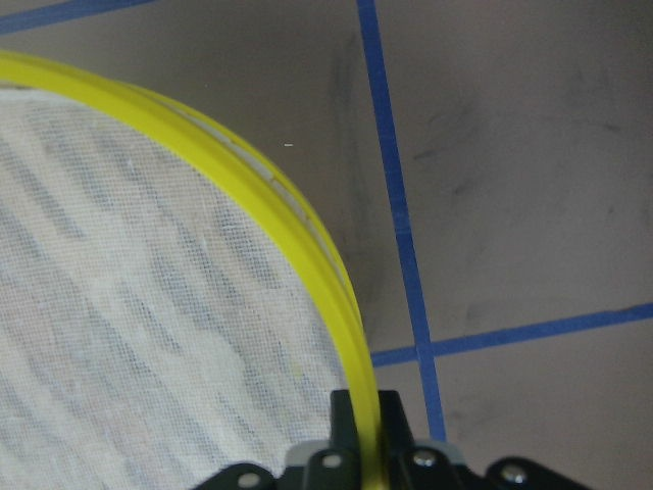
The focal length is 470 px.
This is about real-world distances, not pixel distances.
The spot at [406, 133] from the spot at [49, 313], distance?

about 20.2 centimetres

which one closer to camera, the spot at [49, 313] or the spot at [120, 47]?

the spot at [49, 313]

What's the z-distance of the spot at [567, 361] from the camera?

about 29.8 centimetres

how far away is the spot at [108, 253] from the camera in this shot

about 15.4 centimetres

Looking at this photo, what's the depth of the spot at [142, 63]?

about 27.1 centimetres

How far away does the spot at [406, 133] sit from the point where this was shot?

about 27.6 centimetres

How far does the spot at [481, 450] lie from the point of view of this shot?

about 30.8 centimetres

